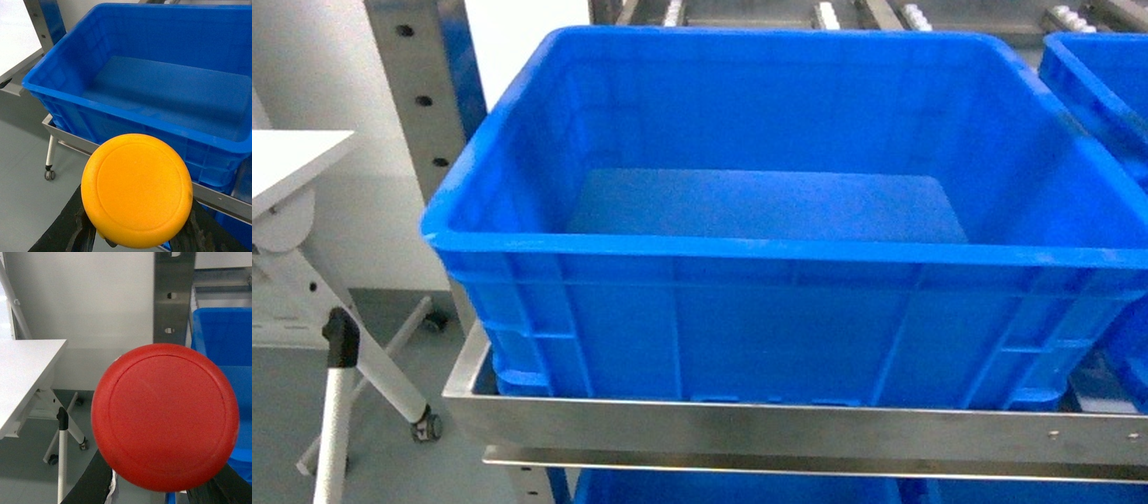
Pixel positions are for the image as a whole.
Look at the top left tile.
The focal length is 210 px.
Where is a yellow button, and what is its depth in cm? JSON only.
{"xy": [137, 189], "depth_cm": 6.9}
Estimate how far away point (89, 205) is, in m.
0.068
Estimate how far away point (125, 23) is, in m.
0.549
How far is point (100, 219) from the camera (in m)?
0.065
